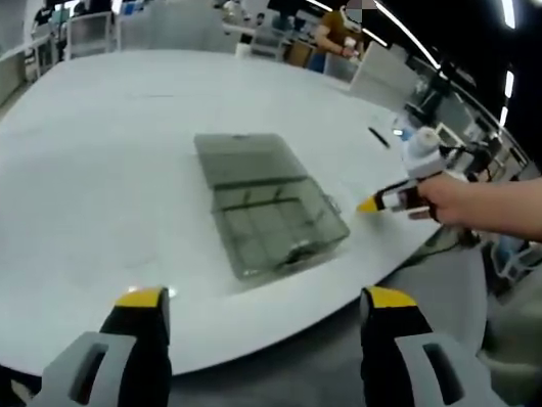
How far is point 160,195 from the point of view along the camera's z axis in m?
0.281

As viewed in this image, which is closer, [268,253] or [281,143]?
[268,253]

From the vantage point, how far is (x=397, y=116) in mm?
1267

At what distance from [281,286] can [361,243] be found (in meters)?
0.172

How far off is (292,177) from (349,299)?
0.655 feet

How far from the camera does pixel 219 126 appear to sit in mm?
437

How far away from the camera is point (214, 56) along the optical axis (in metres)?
0.837

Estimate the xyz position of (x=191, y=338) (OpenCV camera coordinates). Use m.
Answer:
(-0.080, 0.141, 0.182)

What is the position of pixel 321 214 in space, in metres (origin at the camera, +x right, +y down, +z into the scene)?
(0.077, 0.017, 0.327)

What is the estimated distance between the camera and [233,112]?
494 millimetres

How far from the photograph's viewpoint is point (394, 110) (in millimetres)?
1340

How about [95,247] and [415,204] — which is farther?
[415,204]

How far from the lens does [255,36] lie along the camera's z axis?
2.342 metres

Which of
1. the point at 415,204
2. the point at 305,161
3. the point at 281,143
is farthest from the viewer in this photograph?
the point at 305,161

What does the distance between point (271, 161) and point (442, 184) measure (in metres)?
0.292

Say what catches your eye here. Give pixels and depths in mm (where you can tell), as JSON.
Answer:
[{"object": "clear plastic box", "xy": [270, 220]}, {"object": "white table", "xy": [81, 164], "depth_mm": 258}]

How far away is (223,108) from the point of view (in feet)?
1.624

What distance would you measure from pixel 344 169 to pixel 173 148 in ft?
1.213
